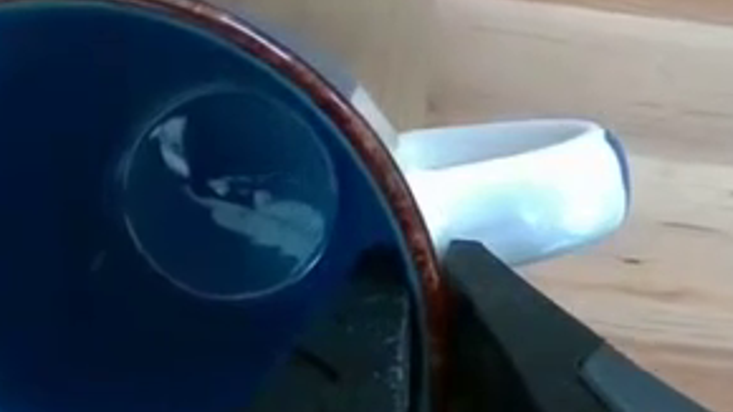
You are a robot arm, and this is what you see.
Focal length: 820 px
Measured from the camera, pixel (476,410) is 0.08 m away.
The camera depth at pixel (418,350) is 0.09 m.
The estimated distance from pixel (82,286) to pixel (438,329) is 0.09 m.
